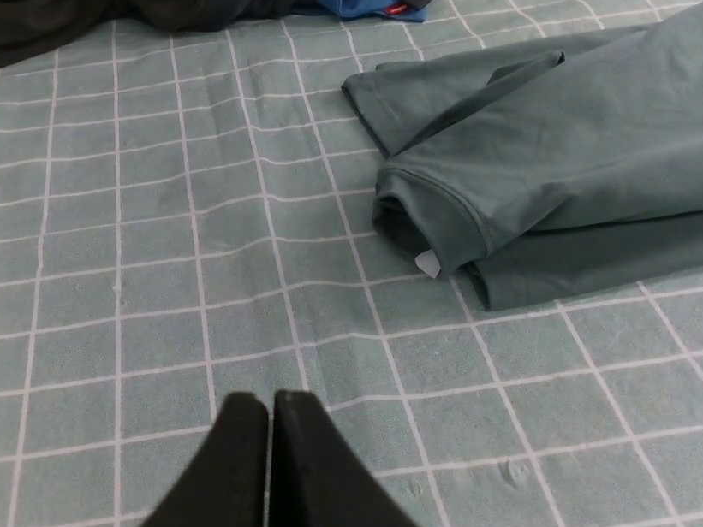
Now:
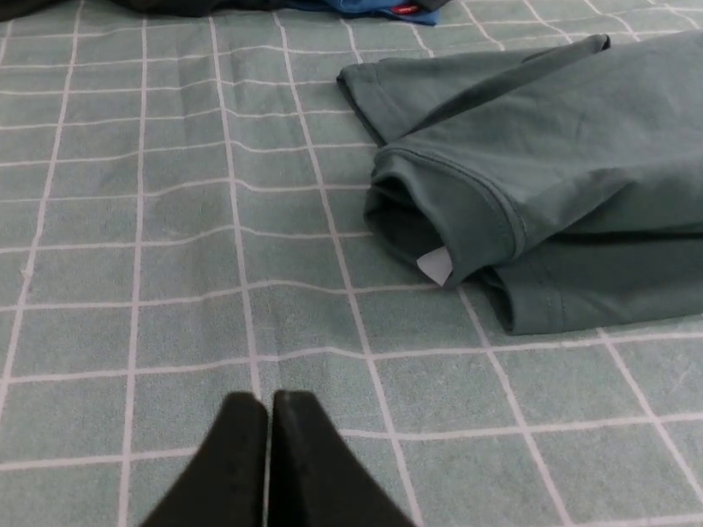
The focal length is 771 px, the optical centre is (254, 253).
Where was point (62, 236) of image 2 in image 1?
[138, 255]
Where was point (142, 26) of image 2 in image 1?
[170, 48]
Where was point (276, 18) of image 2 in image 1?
[284, 26]
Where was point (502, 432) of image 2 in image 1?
[482, 388]
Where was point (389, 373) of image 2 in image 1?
[398, 349]
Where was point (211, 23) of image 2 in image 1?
[228, 39]
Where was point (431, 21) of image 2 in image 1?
[420, 18]
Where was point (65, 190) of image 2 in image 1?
[132, 213]
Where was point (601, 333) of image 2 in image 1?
[557, 304]
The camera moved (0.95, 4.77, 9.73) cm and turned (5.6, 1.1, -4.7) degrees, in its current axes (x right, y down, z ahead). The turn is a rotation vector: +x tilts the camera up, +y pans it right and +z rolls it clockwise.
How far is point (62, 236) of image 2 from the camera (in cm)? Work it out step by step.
Match in image 1: (138, 255)
Lens distortion: small
Without the rotation = (138, 255) rotated by (-5.6, -1.1, 4.7) degrees = (119, 320)
Parallax in y = 320 - 236 = 84 px
Pixels from centre = 320 - 253 = 67 px
Depth = (focal length * move down - pixels from centre * move ahead) / parallax = (771 * 4.77 - 67 * 9.73) / 84 = (3677.67 - 651.91) / 84 = 3025.76 / 84 = 36.0 cm
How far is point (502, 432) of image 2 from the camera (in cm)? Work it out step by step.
Match in image 1: (482, 388)
Lens distortion: small
Without the rotation = (482, 388) rotated by (-5.6, -1.1, 4.7) degrees = (456, 484)
Parallax in y = 484 - 432 = 52 px
Pixels from centre = 484 - 253 = 231 px
Depth = (focal length * move down - pixels from centre * move ahead) / parallax = (771 * 4.77 - 231 * 9.73) / 52 = (3677.67 - 2247.63) / 52 = 1430.04 / 52 = 27.5 cm
